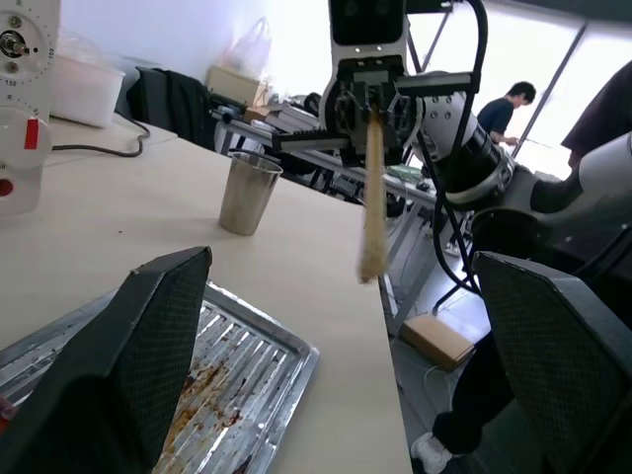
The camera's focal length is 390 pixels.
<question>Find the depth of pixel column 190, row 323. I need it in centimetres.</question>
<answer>8.8</answer>
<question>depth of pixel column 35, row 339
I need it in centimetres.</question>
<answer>21.4</answer>
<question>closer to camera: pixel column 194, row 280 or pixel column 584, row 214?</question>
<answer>pixel column 194, row 280</answer>
